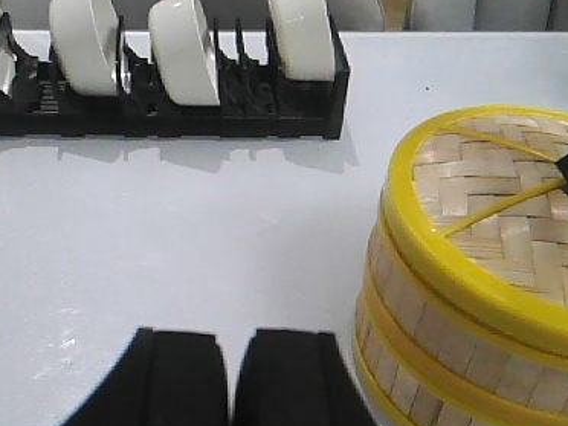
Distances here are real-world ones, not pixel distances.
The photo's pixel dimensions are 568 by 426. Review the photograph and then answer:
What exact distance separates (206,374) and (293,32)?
24.26 inches

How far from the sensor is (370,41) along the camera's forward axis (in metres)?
0.91

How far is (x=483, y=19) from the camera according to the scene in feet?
3.56

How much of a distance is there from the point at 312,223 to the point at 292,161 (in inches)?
3.61

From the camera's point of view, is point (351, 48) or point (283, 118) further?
point (351, 48)

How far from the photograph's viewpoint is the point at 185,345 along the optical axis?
107 mm

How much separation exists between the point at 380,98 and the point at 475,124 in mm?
307

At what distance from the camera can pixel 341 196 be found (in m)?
0.69

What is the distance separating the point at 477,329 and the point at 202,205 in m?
0.31

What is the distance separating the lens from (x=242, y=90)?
0.76 meters

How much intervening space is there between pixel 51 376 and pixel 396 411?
0.23m

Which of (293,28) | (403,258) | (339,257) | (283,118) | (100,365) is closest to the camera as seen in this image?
(403,258)

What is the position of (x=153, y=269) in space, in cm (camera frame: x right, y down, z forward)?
(-10.5, 4.5, 59.4)

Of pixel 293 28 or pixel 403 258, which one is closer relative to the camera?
pixel 403 258

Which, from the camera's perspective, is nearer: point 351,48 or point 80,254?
point 80,254

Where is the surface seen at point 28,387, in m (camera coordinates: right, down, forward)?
(-0.173, 0.118, 0.498)

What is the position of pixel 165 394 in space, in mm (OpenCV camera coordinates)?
(-15, 23, 94)

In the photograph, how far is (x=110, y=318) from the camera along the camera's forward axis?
21.69 inches

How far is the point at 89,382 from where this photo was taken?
50.5cm

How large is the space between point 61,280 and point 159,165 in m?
0.17

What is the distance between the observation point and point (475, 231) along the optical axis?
17.13 inches

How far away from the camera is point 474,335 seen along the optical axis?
41.7 cm

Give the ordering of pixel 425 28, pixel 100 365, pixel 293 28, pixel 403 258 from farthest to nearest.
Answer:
pixel 425 28 > pixel 293 28 > pixel 100 365 > pixel 403 258
